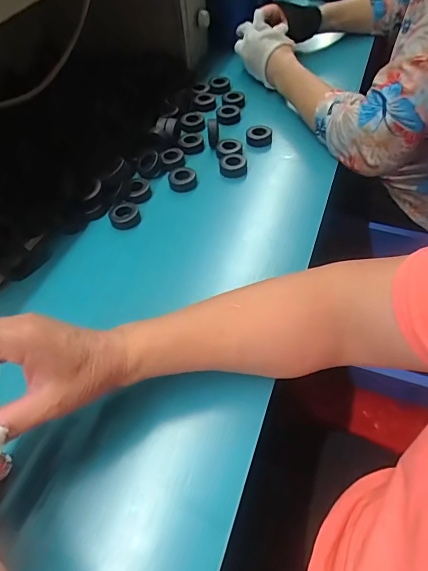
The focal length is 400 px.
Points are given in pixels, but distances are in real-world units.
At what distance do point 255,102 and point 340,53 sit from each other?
0.397 metres

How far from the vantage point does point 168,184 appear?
1.821 feet

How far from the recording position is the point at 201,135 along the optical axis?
2.005ft

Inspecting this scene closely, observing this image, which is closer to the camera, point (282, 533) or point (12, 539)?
point (12, 539)

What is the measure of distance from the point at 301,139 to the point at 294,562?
0.569 m

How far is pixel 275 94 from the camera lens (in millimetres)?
701

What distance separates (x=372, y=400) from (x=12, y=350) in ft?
1.773

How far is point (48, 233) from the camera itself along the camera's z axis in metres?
0.486

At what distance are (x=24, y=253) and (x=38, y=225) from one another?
0.043 m

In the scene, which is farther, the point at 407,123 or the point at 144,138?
the point at 144,138

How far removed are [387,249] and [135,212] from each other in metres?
0.488

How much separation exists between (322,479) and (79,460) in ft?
1.017

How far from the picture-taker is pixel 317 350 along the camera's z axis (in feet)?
1.075

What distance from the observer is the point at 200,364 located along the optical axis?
0.329 metres

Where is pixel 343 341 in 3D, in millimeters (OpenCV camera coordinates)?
(103, 44, 319)

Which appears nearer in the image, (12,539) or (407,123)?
(12,539)

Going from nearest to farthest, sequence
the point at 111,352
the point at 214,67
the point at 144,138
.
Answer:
the point at 111,352
the point at 144,138
the point at 214,67

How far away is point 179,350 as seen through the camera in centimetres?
32.4

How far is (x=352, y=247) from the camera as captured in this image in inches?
29.80

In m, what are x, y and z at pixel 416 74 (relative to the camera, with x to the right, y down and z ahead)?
(0.237, -0.247, 0.471)

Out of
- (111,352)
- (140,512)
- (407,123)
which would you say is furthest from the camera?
(407,123)

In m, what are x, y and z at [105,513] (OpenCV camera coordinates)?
(-0.091, 0.192, 0.339)

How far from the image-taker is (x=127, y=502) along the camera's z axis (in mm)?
347
